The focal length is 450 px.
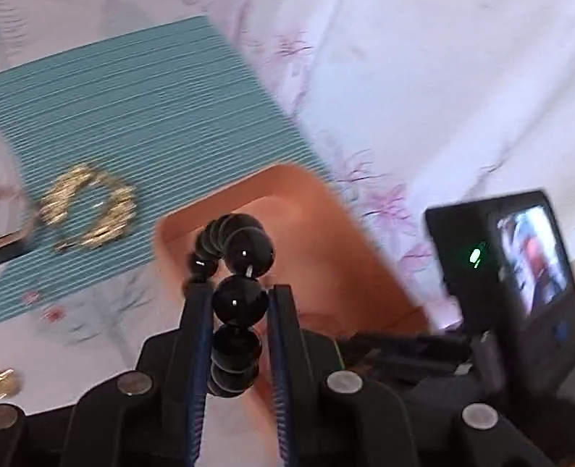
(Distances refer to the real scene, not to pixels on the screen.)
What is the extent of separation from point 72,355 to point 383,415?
26.0 centimetres

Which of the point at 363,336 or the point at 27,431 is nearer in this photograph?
the point at 27,431

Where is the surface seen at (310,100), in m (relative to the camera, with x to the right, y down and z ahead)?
(0.030, -0.165, 0.537)

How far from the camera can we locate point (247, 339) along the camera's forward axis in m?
0.13

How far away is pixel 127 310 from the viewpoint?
0.30 metres

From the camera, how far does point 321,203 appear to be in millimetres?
348

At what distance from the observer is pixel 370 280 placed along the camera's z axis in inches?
13.54

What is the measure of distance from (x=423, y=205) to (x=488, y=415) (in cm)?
49.5

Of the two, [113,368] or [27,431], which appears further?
[113,368]

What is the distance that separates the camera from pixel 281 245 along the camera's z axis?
35.1cm

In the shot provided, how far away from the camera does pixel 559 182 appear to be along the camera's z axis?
316 millimetres

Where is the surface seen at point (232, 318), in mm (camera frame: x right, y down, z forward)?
(-15, 24, 124)

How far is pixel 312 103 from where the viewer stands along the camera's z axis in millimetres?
537

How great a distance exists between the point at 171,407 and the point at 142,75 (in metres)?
0.38

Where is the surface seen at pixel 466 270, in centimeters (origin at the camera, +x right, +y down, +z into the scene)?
(7.7, 1.7, 18.1)

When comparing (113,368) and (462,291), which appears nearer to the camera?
(462,291)

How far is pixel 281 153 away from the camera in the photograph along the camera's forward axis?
1.284 feet

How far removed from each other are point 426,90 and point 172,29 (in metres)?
0.27

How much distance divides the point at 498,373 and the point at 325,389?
119 mm

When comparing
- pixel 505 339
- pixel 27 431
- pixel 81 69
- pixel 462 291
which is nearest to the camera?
pixel 27 431

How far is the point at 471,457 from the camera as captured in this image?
6.3 cm

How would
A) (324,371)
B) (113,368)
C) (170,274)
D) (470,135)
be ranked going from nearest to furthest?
1. (324,371)
2. (113,368)
3. (170,274)
4. (470,135)

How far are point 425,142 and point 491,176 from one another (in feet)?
0.36
